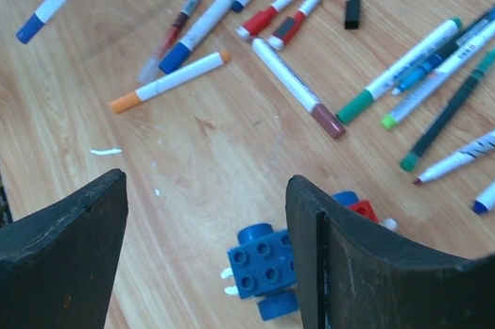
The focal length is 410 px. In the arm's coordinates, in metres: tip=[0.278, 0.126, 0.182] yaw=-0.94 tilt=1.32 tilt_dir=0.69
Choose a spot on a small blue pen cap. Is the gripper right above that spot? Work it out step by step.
Small blue pen cap: pixel (177, 56)
Spot straight below the gripper: (263, 239)
Offset right in the image ~ -0.081 m
Offset up in the image ~ 0.181 m
Image right, in the arm's axes = (cos(yaw), sin(yaw)) = (cos(-0.94), sin(-0.94)) = (0.590, -0.808)
Image up, in the arm's axes = (-sin(yaw), cos(yaw)) = (0.808, 0.590)
Move = offset right * image right + offset up * image up = -0.081 * (0.590, -0.808) + 0.181 * (0.808, 0.590) = (0.098, 0.172) m
Target = tip + move = (0.278, 0.126) + (0.098, 0.172) = (0.376, 0.298) m
Distance to move = sqrt(0.098**2 + 0.172**2) = 0.198 m
Lined up (within 0.02 m)? 0.198 >= 0.02, so no
